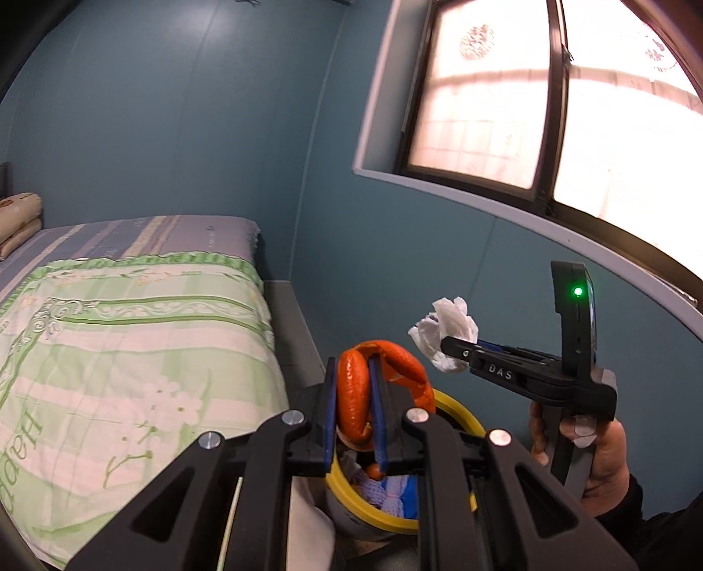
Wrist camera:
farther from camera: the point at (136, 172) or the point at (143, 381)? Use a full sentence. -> When the point at (136, 172) and the point at (143, 381) are compared by camera distance, the farther is the point at (136, 172).
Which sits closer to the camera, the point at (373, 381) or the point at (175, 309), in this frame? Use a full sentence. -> In the comparison between the point at (373, 381) and the point at (175, 309), the closer to the camera is the point at (373, 381).
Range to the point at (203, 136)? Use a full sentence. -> By my estimate, the point at (203, 136) is 126.2 centimeters from the camera.
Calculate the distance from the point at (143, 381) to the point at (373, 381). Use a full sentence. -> A straight line from the point at (143, 381) to the point at (373, 381) would be 46.9 centimeters long.
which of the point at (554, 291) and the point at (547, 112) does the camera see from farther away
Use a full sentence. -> Of the point at (554, 291) and the point at (547, 112), the one sitting further away is the point at (547, 112).
